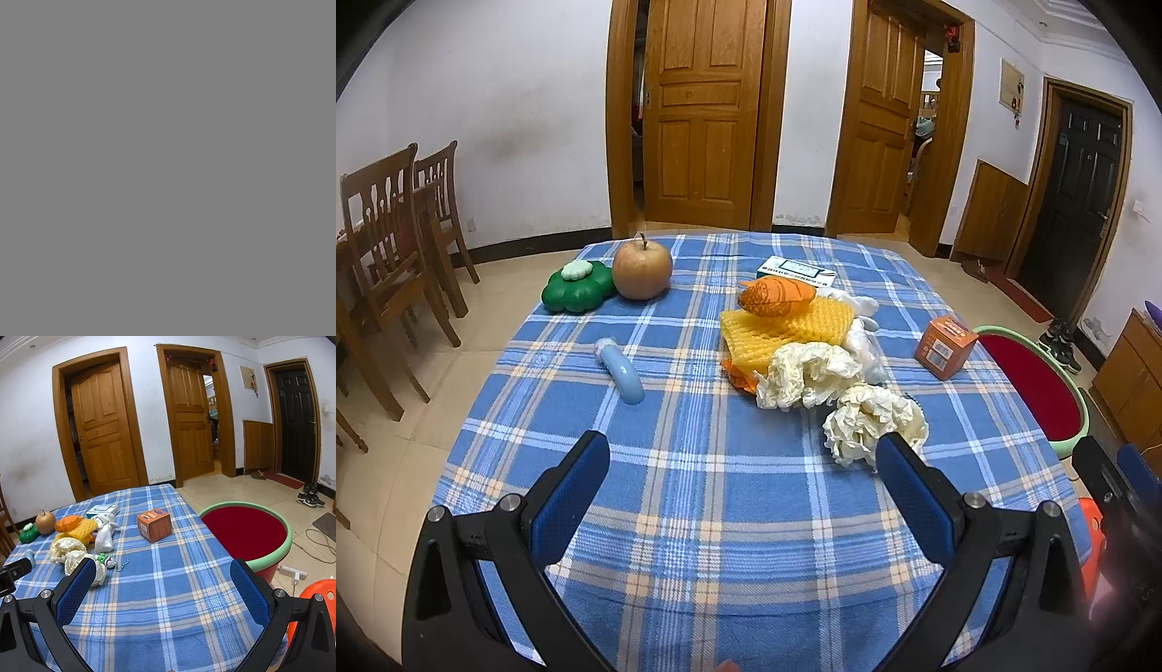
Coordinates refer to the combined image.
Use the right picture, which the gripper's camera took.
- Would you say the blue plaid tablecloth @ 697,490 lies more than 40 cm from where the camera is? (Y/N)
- N
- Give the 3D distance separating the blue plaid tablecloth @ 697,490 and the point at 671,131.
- 220.0 cm
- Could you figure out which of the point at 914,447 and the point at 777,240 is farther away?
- the point at 777,240
